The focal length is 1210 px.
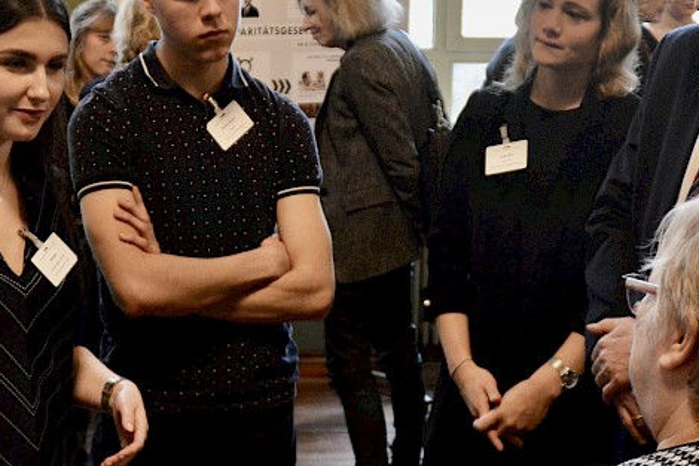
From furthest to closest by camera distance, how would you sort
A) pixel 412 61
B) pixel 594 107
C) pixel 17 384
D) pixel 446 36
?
1. pixel 446 36
2. pixel 412 61
3. pixel 594 107
4. pixel 17 384

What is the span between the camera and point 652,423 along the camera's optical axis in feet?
4.08

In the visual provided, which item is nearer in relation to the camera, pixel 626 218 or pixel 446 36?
pixel 626 218

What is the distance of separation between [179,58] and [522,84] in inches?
29.2

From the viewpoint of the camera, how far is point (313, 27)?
12.4 feet

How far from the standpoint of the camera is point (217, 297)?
6.50 ft

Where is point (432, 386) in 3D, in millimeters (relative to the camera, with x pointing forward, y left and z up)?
(5209, -348, -648)

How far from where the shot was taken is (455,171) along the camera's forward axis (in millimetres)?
2418

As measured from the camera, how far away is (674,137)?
2.07 m

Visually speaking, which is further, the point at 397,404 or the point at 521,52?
the point at 397,404

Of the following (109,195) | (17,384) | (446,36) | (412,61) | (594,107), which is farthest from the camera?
(446,36)

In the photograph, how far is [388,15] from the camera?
3.74 m

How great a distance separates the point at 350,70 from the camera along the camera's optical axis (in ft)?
12.1

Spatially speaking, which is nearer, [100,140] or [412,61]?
[100,140]

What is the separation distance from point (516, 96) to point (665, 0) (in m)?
1.85

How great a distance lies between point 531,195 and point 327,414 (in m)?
2.66

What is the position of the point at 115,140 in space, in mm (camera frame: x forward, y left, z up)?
(2004, 391, 154)

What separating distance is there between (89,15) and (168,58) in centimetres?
210

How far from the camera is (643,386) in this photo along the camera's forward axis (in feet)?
4.07

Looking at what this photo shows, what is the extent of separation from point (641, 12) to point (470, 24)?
182cm

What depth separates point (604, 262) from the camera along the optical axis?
2116 millimetres

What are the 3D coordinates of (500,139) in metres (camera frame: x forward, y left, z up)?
(2.37, -0.29, 0.18)

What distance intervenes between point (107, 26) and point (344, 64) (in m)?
0.88
